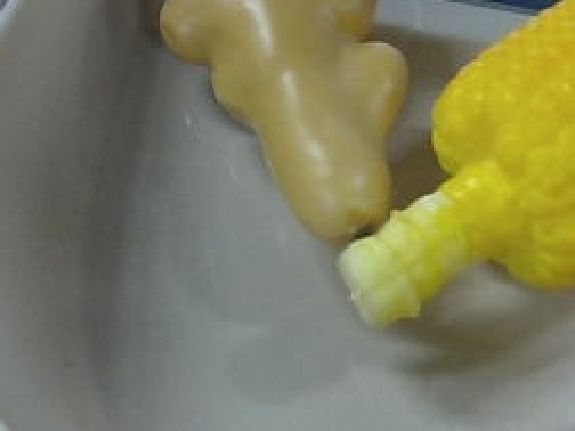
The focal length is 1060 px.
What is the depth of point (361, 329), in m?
0.220
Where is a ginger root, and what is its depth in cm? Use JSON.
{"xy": [274, 1], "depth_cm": 22.7}
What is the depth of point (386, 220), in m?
0.210
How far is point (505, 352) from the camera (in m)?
0.218
